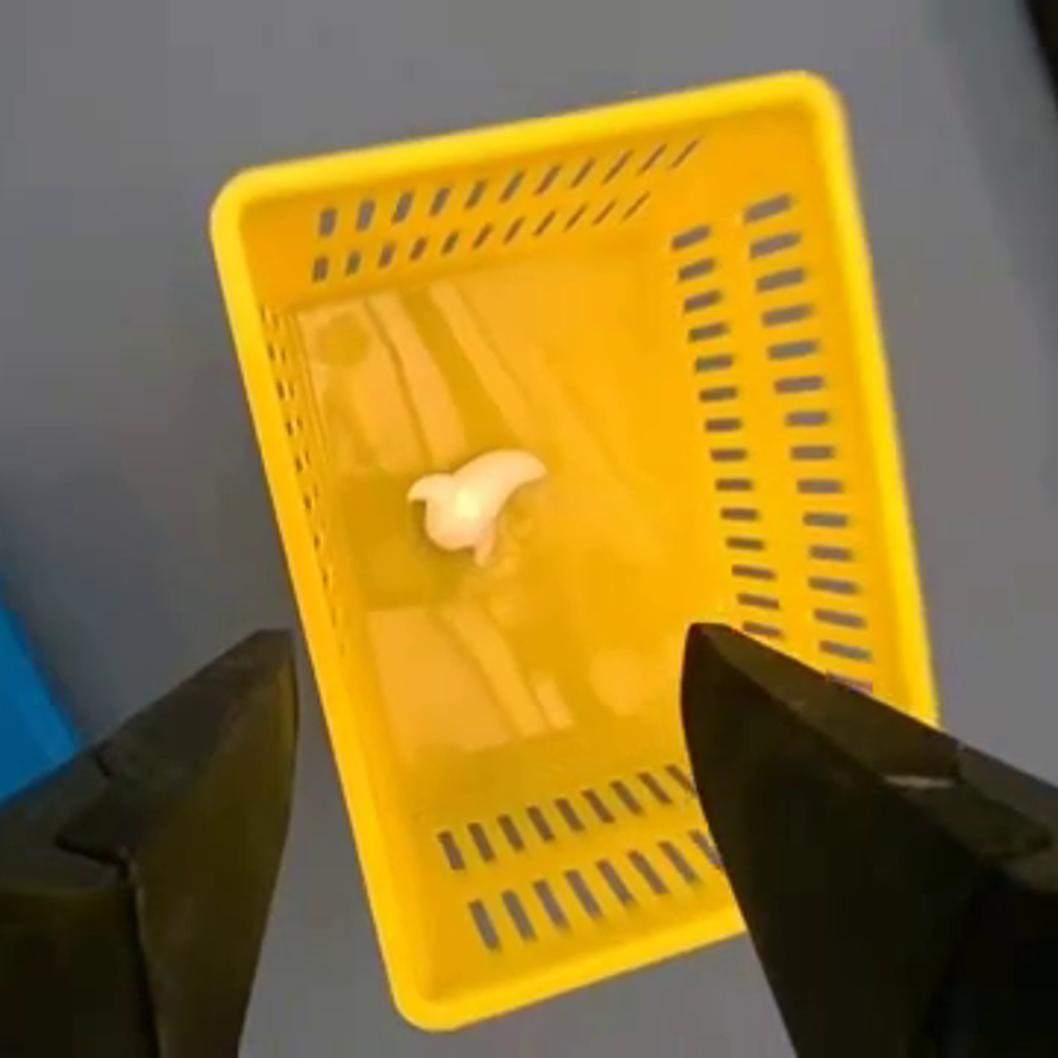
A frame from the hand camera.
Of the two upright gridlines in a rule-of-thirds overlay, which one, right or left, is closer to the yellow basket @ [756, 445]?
right

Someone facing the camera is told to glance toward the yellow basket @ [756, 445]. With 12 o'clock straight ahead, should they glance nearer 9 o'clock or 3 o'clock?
9 o'clock

